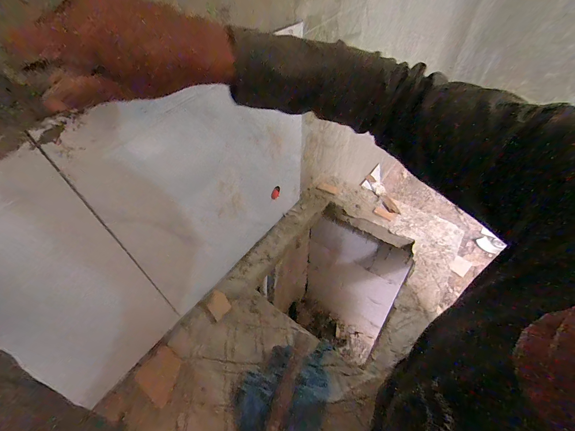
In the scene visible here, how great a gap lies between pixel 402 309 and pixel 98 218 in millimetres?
664

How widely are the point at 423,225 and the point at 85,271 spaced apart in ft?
2.834

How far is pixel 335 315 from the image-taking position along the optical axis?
1593 millimetres

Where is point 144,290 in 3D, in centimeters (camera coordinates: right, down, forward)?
(-27.2, 14.4, 49.8)

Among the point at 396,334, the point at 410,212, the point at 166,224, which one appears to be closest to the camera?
the point at 166,224

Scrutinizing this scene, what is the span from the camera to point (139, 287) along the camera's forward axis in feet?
1.576

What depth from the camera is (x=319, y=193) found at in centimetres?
93.0

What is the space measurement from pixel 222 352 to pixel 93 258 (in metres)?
0.362

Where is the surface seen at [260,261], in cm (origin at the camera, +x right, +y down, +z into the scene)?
(-7.7, 13.4, 75.6)

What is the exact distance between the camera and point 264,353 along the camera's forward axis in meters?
0.596

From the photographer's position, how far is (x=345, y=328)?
5.223ft

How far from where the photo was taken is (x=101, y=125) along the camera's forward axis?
310 mm

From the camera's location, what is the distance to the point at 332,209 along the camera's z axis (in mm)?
904

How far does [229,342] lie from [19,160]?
20.20 inches

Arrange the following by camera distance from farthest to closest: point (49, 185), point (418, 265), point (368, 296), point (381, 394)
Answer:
point (368, 296)
point (418, 265)
point (381, 394)
point (49, 185)

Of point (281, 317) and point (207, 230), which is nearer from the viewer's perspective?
point (207, 230)

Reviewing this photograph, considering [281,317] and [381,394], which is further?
[281,317]

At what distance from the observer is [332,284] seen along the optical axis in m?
1.427

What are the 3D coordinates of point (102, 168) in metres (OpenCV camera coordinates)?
(-0.239, -0.060, 0.337)

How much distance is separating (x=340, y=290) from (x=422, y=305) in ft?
2.558

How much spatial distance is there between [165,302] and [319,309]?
4.058ft

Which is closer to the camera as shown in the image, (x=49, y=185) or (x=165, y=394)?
(x=49, y=185)

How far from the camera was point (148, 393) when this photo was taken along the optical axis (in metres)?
0.549
